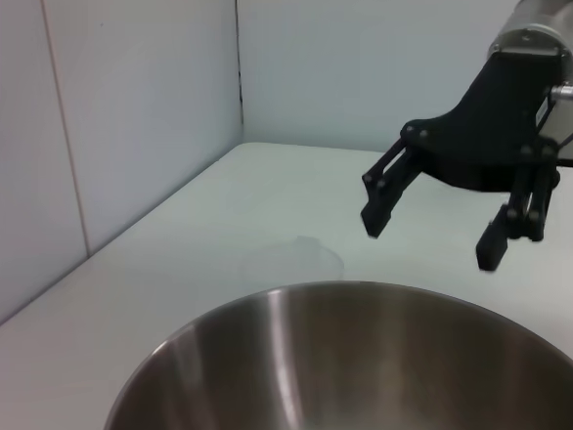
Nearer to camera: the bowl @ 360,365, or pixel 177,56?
The bowl @ 360,365, I think.

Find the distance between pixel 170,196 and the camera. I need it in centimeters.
I'd say 68.0 cm.

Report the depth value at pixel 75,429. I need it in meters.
0.367 m.

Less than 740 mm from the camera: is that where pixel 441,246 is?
Yes.

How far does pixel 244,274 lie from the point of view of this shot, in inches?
Maybe 20.7 in.

